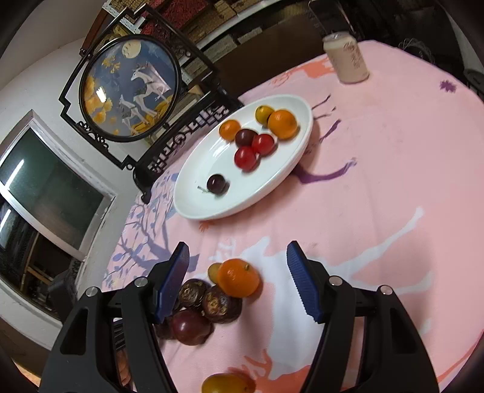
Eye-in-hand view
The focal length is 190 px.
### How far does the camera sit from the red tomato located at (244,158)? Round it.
Approx. 24 cm

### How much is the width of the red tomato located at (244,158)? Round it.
Approx. 3 cm

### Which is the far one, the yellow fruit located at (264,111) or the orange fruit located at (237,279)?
The yellow fruit

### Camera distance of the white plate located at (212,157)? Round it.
Approx. 36 cm

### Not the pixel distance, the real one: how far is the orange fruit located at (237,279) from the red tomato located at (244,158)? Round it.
Approx. 15 cm

